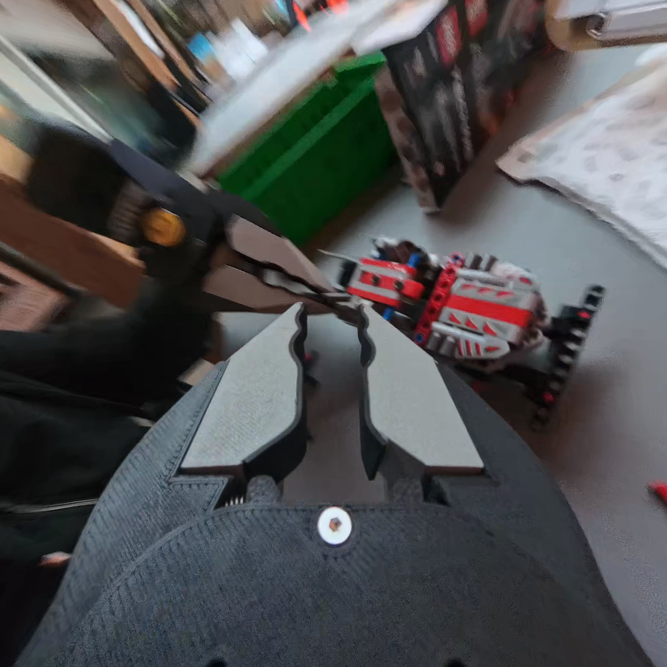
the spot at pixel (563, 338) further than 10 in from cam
no
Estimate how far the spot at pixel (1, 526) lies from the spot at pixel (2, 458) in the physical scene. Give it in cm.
~5.8 cm
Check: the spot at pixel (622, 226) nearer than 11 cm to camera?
no
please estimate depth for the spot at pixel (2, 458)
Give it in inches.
~10.1 in
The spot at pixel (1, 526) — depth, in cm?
~23.5 cm
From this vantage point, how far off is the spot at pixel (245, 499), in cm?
~6.2 cm
